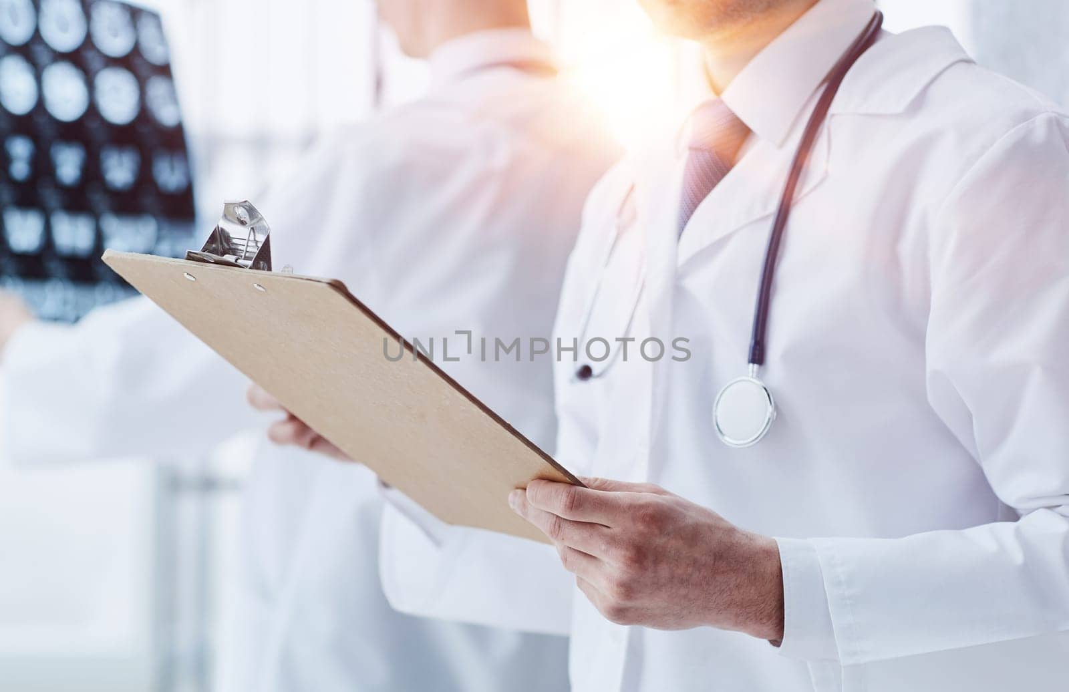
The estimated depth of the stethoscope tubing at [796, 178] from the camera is 102.6 cm.
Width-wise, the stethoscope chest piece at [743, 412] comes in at 4.3 cm.
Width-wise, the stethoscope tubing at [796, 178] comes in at 0.8 cm.
